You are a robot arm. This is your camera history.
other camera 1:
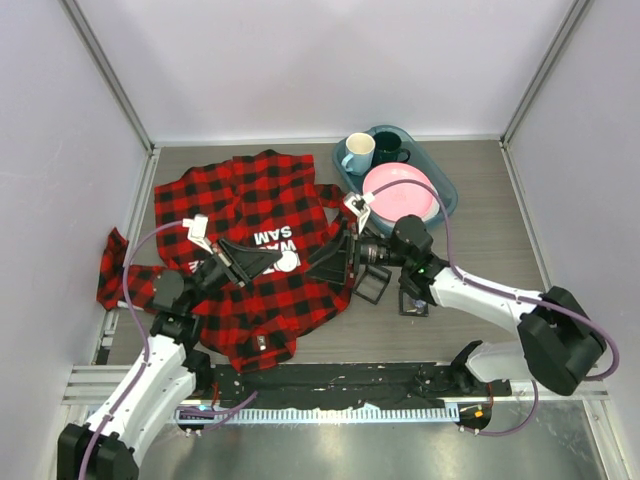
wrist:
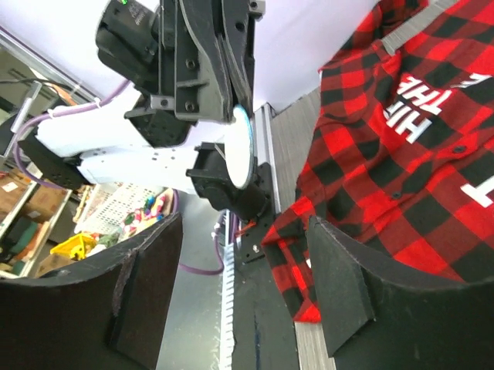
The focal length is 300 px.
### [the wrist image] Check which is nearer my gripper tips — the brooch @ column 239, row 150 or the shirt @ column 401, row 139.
Of the brooch @ column 239, row 150 and the shirt @ column 401, row 139, the fingers are closer to the brooch.

